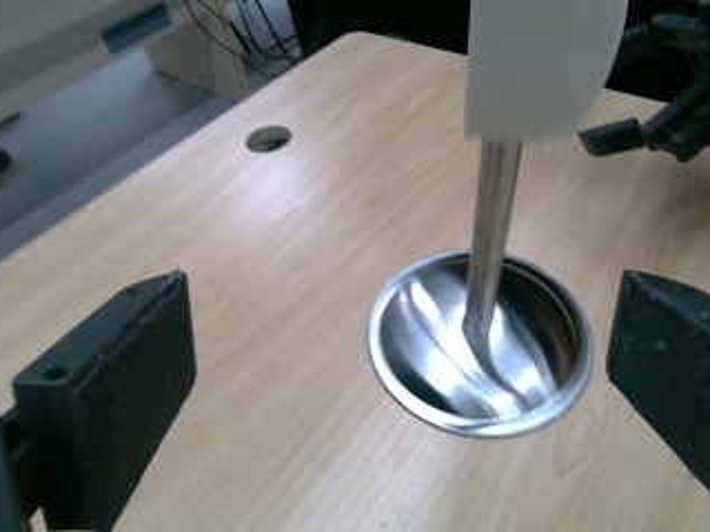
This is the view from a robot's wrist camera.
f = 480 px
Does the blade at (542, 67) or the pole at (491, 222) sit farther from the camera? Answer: pole
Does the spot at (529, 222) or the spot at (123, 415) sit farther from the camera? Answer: spot at (529, 222)
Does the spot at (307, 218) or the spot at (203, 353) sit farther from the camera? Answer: spot at (307, 218)
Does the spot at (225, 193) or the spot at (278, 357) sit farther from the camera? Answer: spot at (225, 193)
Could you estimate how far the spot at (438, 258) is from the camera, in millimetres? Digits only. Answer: 372
